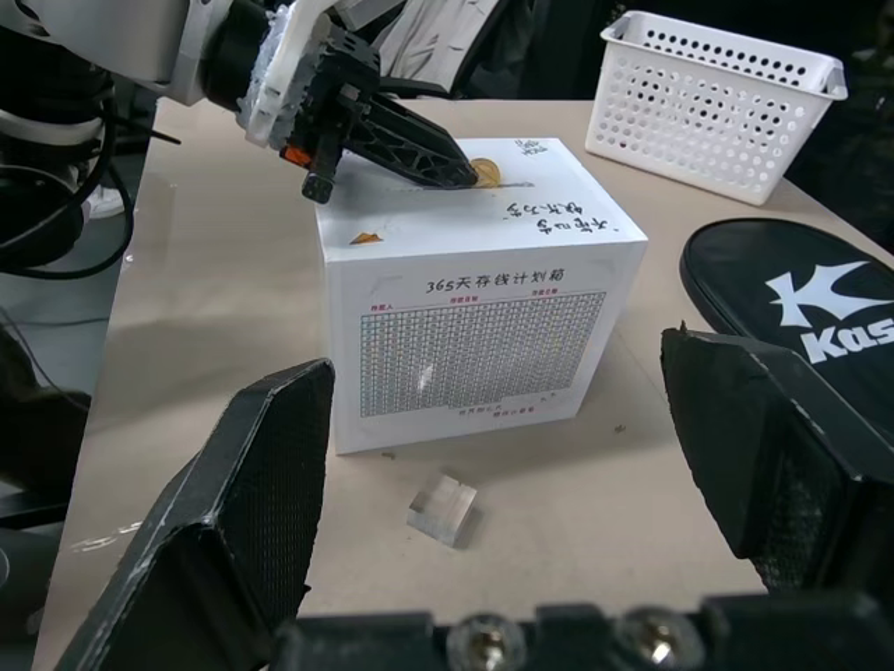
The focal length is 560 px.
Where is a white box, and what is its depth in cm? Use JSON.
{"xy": [472, 318], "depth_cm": 28.5}
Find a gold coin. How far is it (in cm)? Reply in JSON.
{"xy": [489, 174], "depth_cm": 31.9}
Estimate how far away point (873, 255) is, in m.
0.535
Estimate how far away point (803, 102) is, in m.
0.530
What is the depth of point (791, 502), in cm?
6.6
